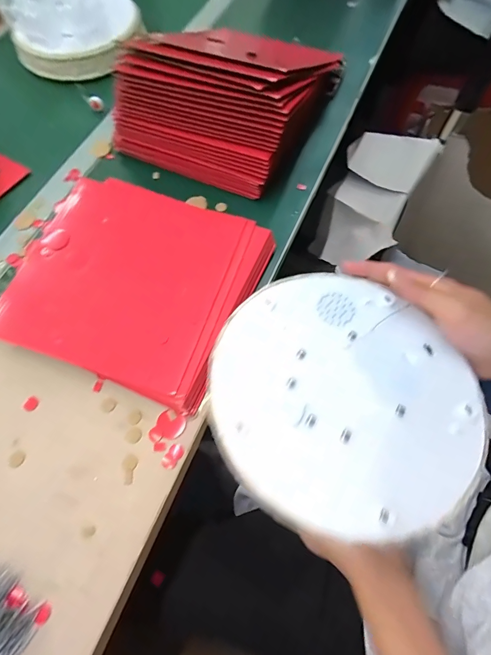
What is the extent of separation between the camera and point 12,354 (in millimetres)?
379

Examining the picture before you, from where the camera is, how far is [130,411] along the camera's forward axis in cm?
35.6

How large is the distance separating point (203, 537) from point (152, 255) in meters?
0.338

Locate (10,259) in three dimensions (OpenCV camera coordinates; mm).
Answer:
(-289, -84, 439)

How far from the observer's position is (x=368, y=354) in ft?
0.976

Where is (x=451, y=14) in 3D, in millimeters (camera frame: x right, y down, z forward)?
(554, -839, 956)

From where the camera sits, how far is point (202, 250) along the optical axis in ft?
1.364

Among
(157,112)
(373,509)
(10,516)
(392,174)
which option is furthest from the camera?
(392,174)

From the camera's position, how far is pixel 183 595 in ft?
1.328

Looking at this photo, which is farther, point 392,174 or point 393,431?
point 392,174

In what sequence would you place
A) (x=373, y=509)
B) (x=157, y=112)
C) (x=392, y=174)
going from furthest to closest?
1. (x=392, y=174)
2. (x=157, y=112)
3. (x=373, y=509)

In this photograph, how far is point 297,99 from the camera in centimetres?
42.9

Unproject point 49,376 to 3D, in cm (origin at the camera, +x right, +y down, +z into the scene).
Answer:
(-20.4, 5.1, 37.1)

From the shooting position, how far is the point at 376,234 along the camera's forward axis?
590mm

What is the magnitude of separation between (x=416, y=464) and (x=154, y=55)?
52.0 centimetres

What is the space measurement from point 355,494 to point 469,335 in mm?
157

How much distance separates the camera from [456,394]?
0.930ft

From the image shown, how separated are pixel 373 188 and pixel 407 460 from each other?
50.2 cm

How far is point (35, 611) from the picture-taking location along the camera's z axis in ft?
0.938

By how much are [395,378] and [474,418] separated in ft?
0.207

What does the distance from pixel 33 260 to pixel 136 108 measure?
9.09 inches

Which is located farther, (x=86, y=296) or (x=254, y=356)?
(x=86, y=296)

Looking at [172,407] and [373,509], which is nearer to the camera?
[373,509]
